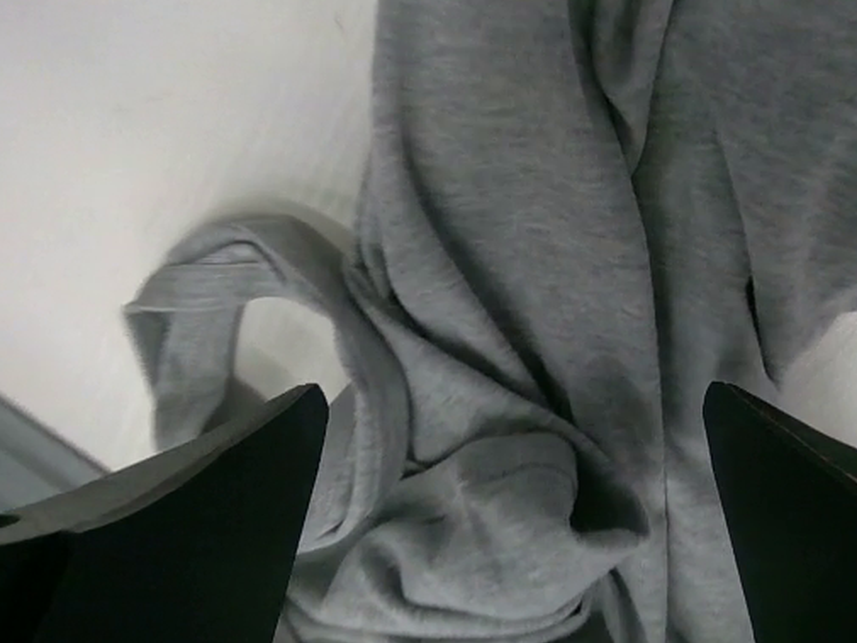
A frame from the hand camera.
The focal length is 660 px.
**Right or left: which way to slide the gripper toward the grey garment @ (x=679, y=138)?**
right

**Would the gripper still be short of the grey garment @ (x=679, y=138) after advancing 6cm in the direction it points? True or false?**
False

